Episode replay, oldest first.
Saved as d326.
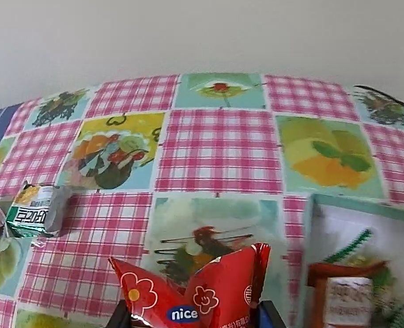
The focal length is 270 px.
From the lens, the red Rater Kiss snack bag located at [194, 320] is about 8.2 centimetres away.
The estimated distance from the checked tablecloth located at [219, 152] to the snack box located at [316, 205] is 11.3 centimetres.
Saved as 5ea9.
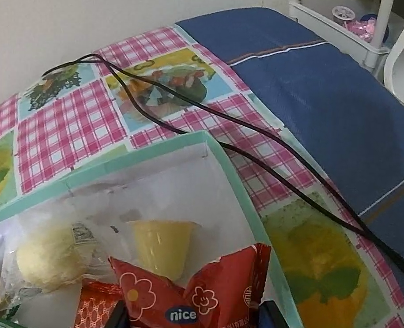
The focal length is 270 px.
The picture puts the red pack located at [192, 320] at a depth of 8.5 centimetres.
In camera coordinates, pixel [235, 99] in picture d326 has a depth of 34.8 centimetres.
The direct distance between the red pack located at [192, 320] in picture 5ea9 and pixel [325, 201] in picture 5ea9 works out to 15.7 centimetres.
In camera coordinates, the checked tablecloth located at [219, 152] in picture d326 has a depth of 28.6 centimetres.
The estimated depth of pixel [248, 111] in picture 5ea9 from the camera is 26.6 centimetres.
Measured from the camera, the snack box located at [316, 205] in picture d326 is 22.2 centimetres away.
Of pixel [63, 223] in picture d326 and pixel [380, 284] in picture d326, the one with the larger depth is pixel [63, 223] in picture d326.
